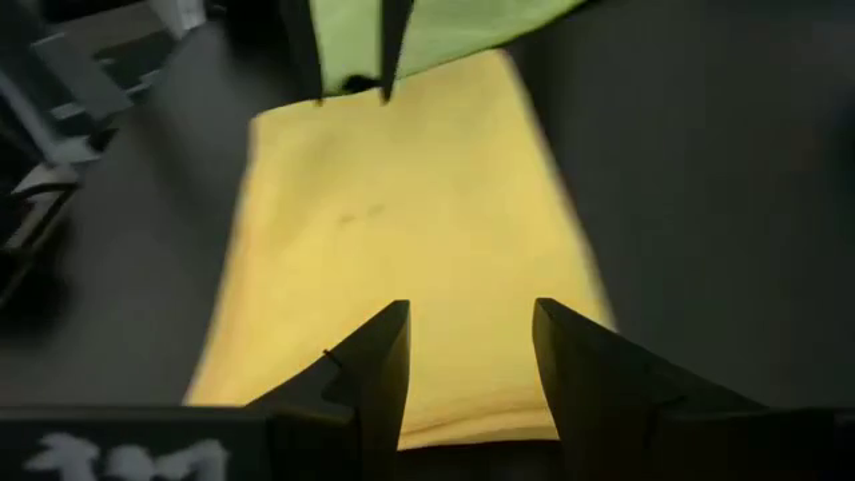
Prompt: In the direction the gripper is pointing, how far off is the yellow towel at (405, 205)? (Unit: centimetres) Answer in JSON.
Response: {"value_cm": 11.3}

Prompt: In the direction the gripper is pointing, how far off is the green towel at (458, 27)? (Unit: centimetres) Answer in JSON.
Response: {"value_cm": 22.9}

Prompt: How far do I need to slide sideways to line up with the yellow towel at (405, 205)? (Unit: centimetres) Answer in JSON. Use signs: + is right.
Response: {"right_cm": -2.3}

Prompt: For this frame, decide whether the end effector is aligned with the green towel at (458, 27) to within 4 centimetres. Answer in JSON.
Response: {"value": false}

